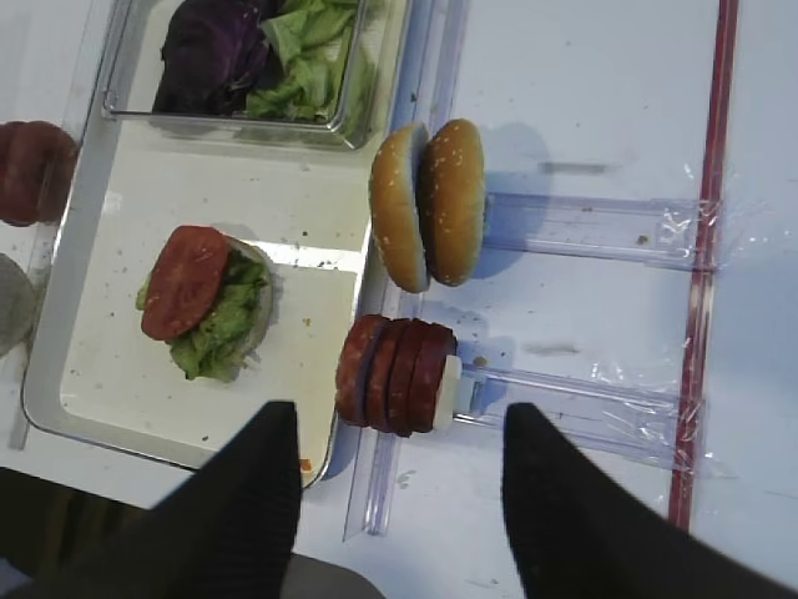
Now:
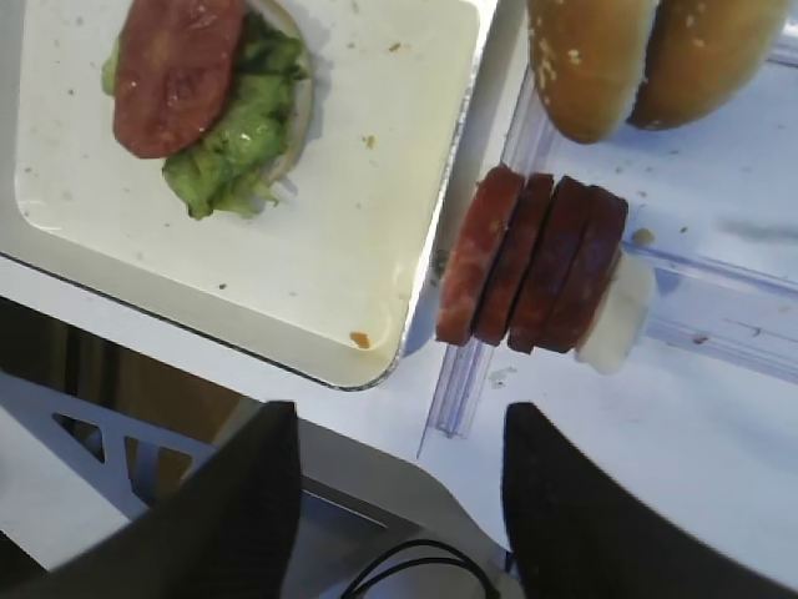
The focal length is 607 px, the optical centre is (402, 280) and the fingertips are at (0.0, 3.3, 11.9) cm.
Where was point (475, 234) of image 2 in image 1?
[353, 341]
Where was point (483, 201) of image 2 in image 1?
[358, 325]
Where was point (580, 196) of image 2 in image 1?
[421, 325]
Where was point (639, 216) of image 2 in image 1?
[476, 349]
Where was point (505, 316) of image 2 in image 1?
[382, 399]
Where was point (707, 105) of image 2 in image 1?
[464, 262]
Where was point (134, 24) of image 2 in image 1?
[161, 262]
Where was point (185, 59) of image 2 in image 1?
[191, 278]
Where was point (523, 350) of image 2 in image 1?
[401, 430]
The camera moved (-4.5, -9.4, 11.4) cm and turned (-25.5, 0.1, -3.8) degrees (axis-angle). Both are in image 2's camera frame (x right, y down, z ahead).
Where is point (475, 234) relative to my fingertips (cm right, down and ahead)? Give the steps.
Same point in image 1: (353, 341)
Lens distortion: small
With the camera's turn undone = (353, 341) rotated by (25.5, -0.1, 3.8) degrees = (354, 58)
Disparity in y = 58 - 234 = -176 px
Pixels from centre = 58 - 280 = -222 px
Depth = (focal length * move down - pixels from centre * move ahead) / disparity = (607 * (-9.4) - (-222) * 11.4) / (-176) = (-5705.8 - (-2530.8)) / (-176) = -3175 / (-176) = 18.0 cm
Right of the camera = (x - centre x) * depth / focal length = (475 - 402) * 18.0 / 607 = 2.2 cm
Down from the camera = (y - centre y) * depth / focal length = (234 - 280) * 18.0 / 607 = -1.4 cm
From the fingertips = (right, down, depth) - fingertips = (2.2, -1.4, 18.0) - (0.0, 3.3, 11.9) = (2.2, -4.7, 6.1) cm
Between the fingers? no
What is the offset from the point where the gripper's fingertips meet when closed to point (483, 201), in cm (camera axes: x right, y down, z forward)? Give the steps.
Same point in image 1: (358, 325)
Lens distortion: small
With the camera's turn undone = (358, 325) rotated by (25.5, -0.1, 3.8) degrees = (360, 41)
Disparity in y = 41 - 201 = -160 px
Pixels from centre = 41 - 280 = -239 px
Depth = (focal length * move down - pixels from centre * move ahead) / disparity = (607 * (-9.4) - (-239) * 11.4) / (-160) = (-5705.8 - (-2724.6)) / (-160) = -2981.2 / (-160) = 18.6 cm
Right of the camera = (x - centre x) * depth / focal length = (483 - 402) * 18.6 / 607 = 2.5 cm
Down from the camera = (y - centre y) * depth / focal length = (201 - 280) * 18.6 / 607 = -2.4 cm
From the fingertips = (right, down, depth) - fingertips = (2.5, -2.4, 18.6) - (0.0, 3.3, 11.9) = (2.5, -5.7, 6.7) cm
Between the fingers? no
